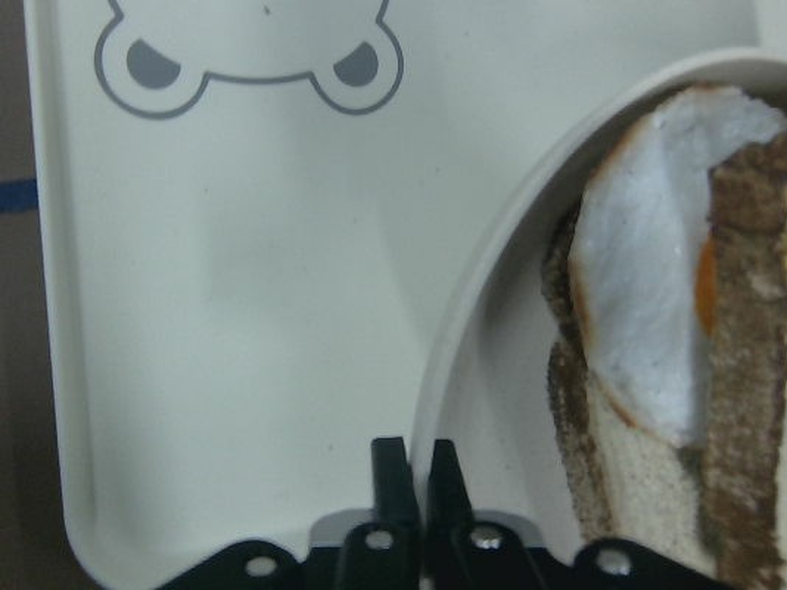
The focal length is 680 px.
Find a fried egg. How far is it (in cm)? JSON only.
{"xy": [640, 251], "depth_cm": 16.5}
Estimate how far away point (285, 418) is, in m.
0.242
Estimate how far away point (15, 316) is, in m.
0.217
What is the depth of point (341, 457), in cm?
24.9
